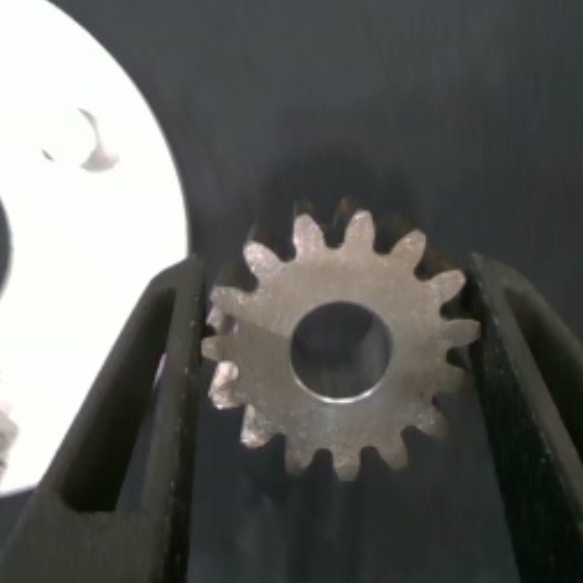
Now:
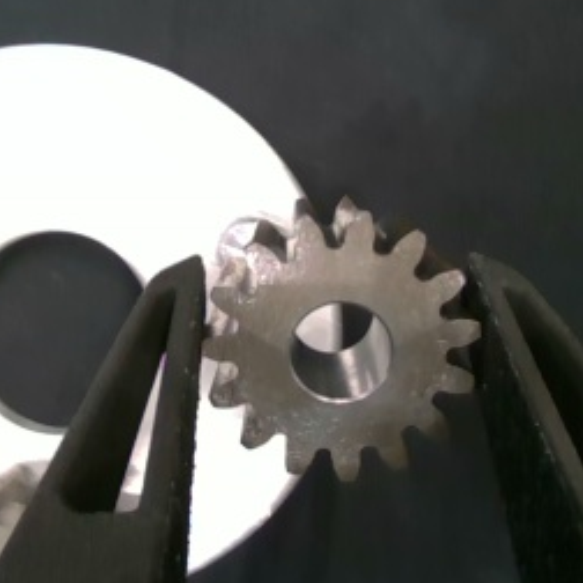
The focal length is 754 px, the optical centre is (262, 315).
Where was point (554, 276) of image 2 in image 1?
[401, 148]
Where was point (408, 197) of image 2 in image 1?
[249, 83]
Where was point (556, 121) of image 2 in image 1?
out of view
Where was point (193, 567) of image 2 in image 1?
hidden
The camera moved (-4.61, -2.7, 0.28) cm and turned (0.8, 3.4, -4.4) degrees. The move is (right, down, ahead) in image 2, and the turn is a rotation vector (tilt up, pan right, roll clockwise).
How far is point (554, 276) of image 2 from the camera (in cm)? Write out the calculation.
Match in image 1: (401, 148)
Lens distortion: small
Without the rotation = (401, 148) rotated by (-0.8, -3.4, 4.4) degrees = (367, 170)
Parallax in x = 367 - 554 = -187 px
Pixels from centre = 367 - 262 = 105 px
Depth = (focal length · move right - pixels from centre · move ahead) / parallax = (754 · (-4.61) - 105 · 0.28) / (-187) = (-3475.94 - 29.4) / (-187) = -3505.34 / (-187) = 18.7 cm
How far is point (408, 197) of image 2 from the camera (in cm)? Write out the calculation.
Match in image 1: (249, 83)
Lens distortion: small
Without the rotation = (249, 83) rotated by (-0.8, -3.4, 4.4) degrees = (222, 92)
Parallax in x = 222 - 408 = -186 px
Pixels from centre = 222 - 262 = -40 px
Depth = (focal length · move right - pixels from centre · move ahead) / parallax = (754 · (-4.61) - (-40) · 0.28) / (-186) = (-3475.94 - (-11.2)) / (-186) = -3464.74 / (-186) = 18.6 cm
